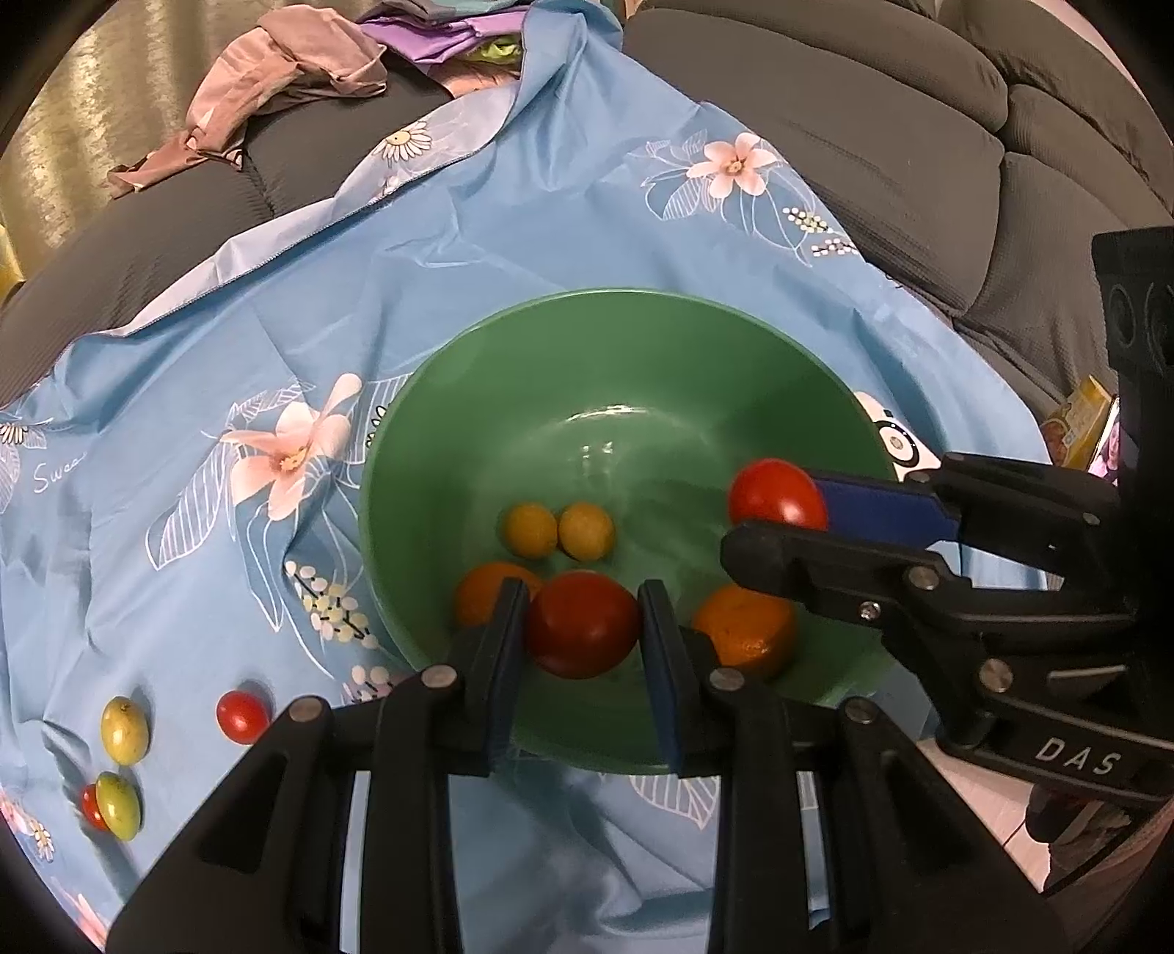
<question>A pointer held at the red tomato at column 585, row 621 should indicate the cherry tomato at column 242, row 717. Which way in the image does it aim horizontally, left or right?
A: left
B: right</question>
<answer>A: left</answer>
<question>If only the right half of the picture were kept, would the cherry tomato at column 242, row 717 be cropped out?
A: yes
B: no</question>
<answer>A: yes</answer>
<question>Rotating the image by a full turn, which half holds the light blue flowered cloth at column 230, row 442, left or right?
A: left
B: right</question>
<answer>A: left</answer>
